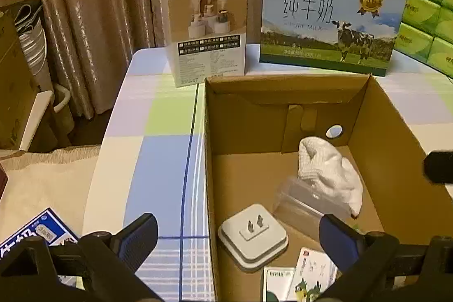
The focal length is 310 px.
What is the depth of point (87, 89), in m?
1.529
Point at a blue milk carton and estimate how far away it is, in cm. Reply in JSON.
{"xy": [331, 16], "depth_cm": 51.8}
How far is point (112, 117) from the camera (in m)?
0.487
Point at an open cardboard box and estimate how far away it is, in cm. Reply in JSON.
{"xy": [403, 129], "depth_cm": 30.0}
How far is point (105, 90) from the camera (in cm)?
154.9
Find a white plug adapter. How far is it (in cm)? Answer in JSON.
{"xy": [252, 244], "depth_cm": 30.8}
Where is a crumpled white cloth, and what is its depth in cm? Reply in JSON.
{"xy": [330, 172], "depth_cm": 35.1}
